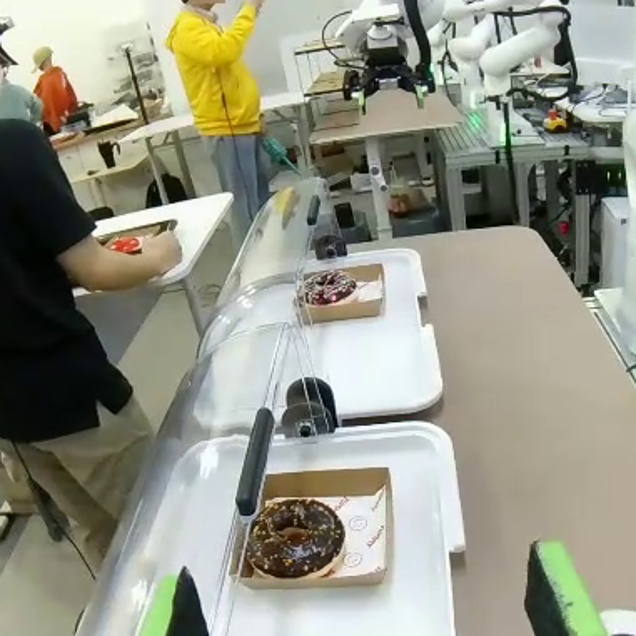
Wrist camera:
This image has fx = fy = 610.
The chocolate donut at 296,536 — how wide is it in reality, in cm?
9.0 cm
